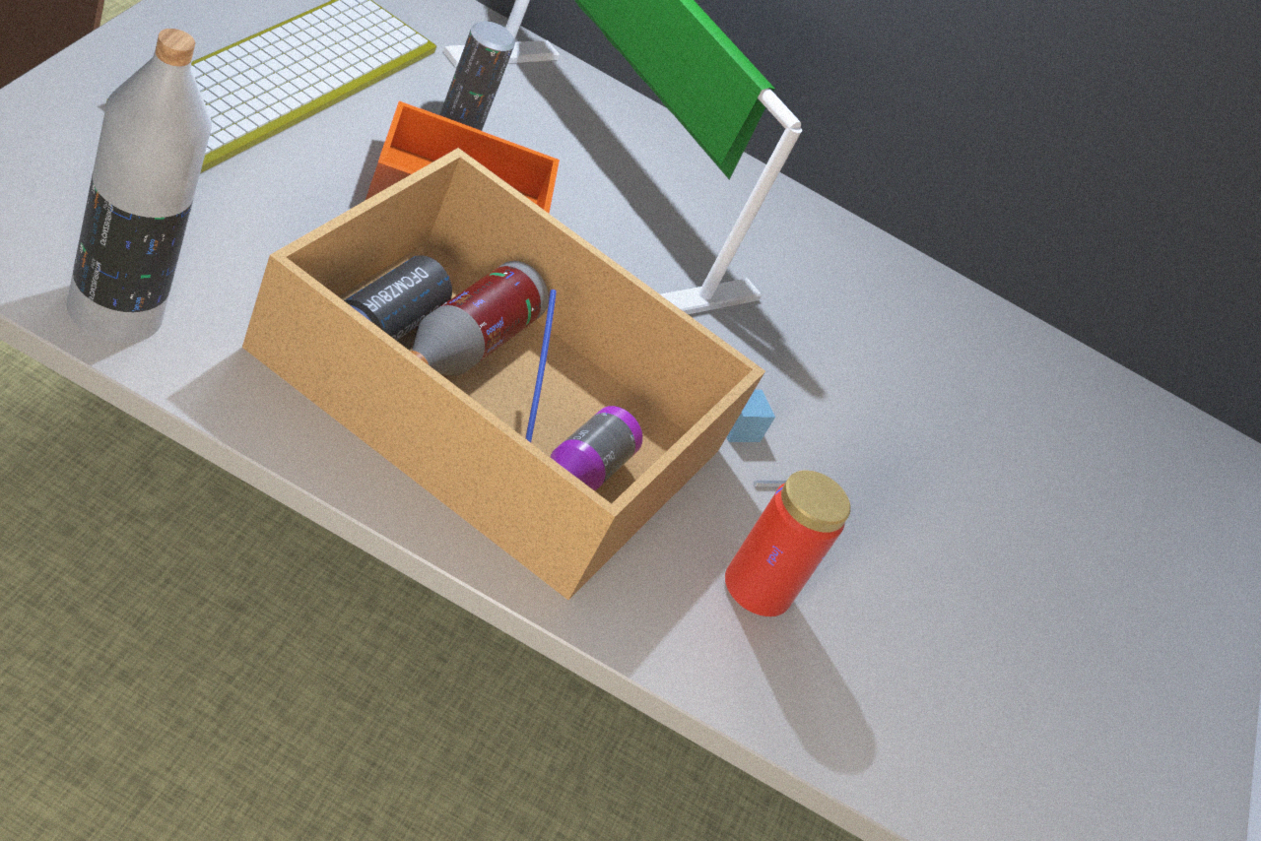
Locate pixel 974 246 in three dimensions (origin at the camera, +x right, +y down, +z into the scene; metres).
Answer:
(0.440, -0.222, 2.165)

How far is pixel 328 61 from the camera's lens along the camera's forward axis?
1.98 metres

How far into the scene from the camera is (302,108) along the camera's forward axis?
1.90 metres

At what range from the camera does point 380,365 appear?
1.54 metres

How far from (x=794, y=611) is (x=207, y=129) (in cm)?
70.9

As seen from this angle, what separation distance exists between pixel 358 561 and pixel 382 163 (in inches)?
37.26

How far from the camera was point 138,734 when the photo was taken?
2.26 meters

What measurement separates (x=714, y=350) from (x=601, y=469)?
0.18 meters

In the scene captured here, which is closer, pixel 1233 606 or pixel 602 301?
pixel 602 301

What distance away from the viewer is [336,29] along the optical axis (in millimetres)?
2030

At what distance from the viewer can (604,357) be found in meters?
1.78

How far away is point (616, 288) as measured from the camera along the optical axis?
173.3 centimetres

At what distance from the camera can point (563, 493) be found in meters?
1.49

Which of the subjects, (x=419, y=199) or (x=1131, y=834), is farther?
(x=419, y=199)

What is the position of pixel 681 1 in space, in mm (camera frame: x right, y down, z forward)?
(56, -461, 1862)

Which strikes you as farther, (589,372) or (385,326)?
(589,372)

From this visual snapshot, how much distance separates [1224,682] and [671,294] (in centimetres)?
73.3
